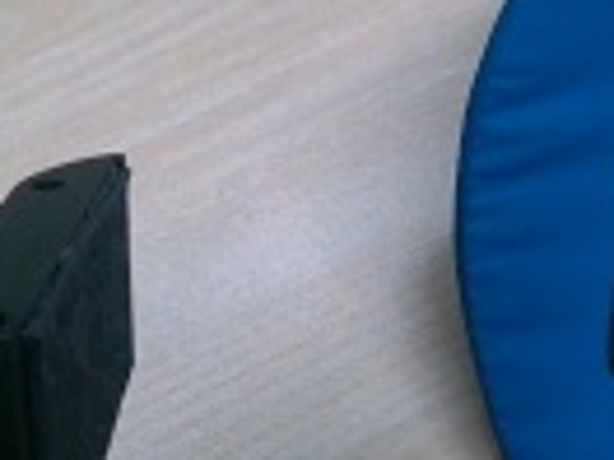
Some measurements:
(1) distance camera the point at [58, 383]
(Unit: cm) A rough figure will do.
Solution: Approximately 8cm.
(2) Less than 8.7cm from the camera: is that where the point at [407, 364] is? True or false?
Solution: False.
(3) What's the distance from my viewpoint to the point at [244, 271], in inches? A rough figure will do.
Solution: Approximately 6in.
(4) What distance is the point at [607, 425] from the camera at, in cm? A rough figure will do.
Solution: Approximately 14cm.
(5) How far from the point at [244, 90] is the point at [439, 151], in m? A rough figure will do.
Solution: Approximately 0.03m.
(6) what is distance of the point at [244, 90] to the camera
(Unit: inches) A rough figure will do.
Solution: Approximately 7in.
